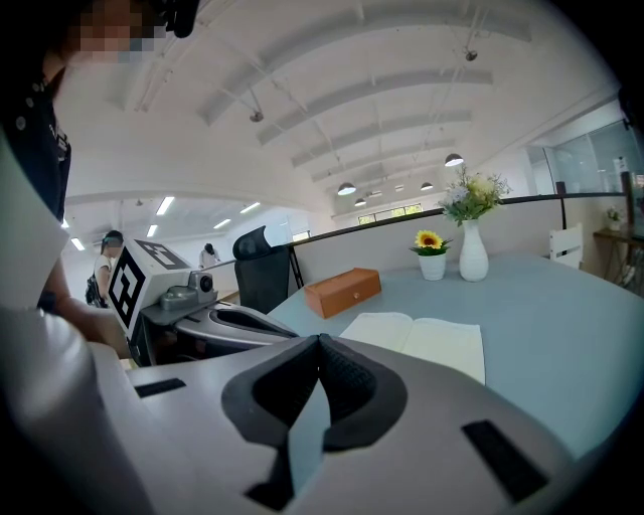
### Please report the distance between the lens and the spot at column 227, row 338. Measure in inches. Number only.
3.7

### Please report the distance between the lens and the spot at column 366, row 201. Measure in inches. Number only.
216.4

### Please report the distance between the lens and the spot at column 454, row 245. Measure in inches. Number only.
23.0

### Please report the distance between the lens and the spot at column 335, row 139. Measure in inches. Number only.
130.7

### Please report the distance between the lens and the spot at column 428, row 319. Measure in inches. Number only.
11.3

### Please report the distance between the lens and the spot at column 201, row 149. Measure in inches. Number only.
73.5

